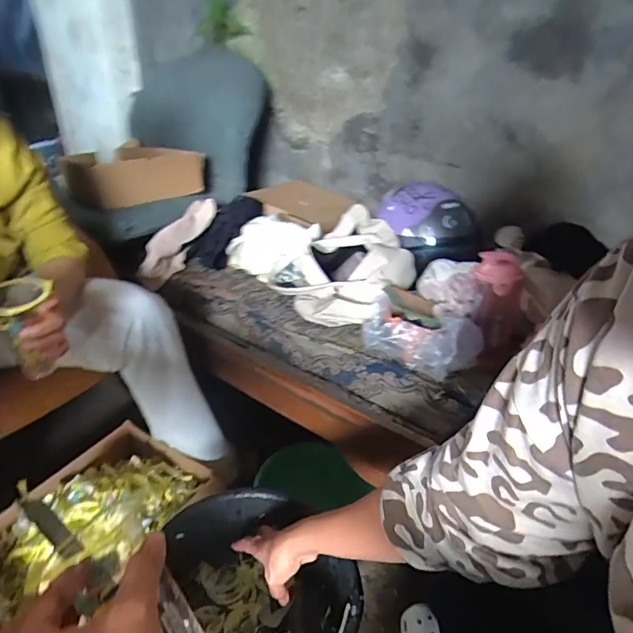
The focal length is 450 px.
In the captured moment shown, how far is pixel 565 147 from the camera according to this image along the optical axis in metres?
0.890

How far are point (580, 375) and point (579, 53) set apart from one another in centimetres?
87.4

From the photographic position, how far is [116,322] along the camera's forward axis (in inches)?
26.99

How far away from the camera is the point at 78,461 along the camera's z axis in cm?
82.3

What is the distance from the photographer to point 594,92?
0.854 m

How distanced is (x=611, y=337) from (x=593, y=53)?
871 millimetres

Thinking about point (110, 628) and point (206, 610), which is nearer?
point (110, 628)

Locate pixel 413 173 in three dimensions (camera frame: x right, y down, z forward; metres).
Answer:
(0.239, -0.352, 1.103)

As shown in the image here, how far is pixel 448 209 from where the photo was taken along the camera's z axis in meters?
0.927

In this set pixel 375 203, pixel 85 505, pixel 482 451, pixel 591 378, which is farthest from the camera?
pixel 375 203

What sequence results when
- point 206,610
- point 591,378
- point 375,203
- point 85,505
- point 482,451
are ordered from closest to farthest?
point 591,378
point 482,451
point 206,610
point 85,505
point 375,203

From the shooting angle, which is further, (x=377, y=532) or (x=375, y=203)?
(x=375, y=203)

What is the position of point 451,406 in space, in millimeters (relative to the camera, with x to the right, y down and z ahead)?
(205, 136, 678)

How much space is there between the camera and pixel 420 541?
419 mm

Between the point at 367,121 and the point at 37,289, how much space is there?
872 millimetres

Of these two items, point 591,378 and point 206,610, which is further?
point 206,610

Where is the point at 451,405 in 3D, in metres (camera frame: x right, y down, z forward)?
(0.204, 0.135, 0.678)

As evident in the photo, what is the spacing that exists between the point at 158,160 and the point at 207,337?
43.0 centimetres

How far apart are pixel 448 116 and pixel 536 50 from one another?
21.5 cm

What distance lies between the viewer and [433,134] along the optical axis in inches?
42.14

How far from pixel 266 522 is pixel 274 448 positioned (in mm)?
250

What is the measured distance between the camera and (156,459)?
2.848 ft

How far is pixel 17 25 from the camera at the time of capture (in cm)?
149.0
